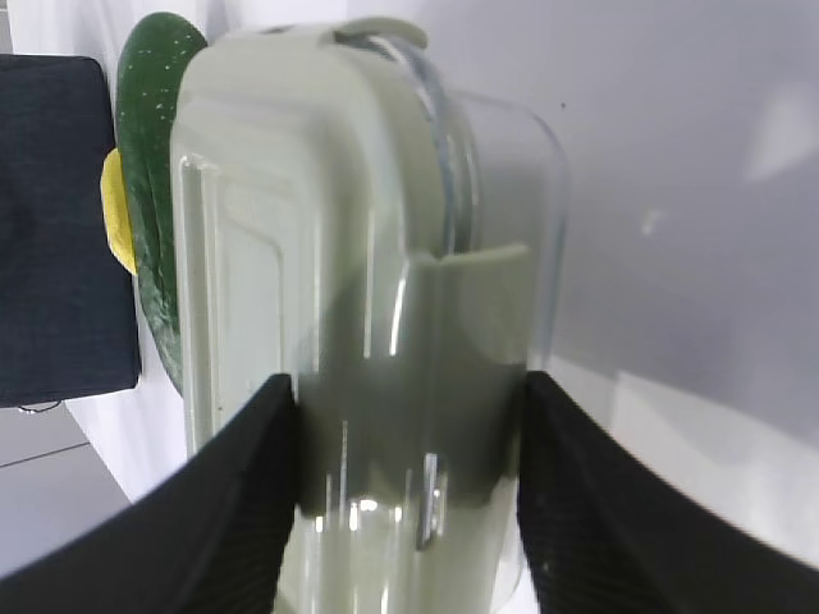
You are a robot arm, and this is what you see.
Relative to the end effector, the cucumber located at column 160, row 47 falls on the left.
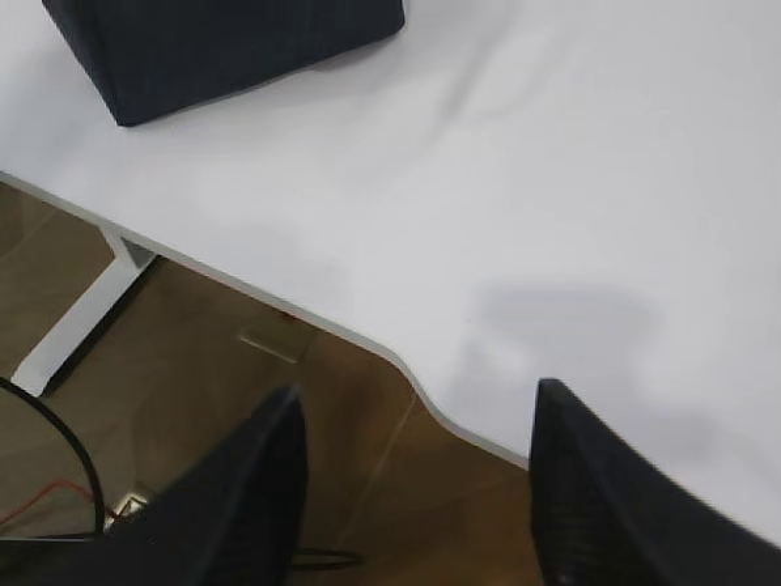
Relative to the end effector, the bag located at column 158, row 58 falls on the left.
